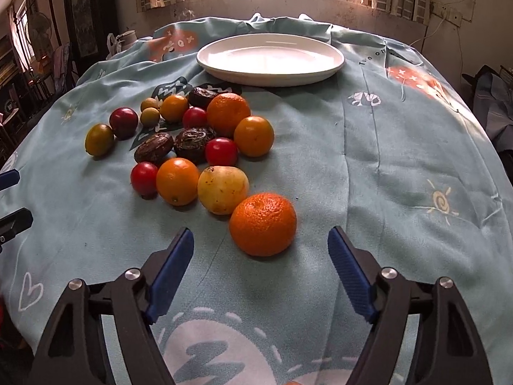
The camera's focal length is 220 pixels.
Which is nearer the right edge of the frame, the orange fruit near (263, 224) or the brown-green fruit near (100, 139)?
the orange fruit
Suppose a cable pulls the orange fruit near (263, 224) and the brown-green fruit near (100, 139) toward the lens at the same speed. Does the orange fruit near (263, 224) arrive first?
yes
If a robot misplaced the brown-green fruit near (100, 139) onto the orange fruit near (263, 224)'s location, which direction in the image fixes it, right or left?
left
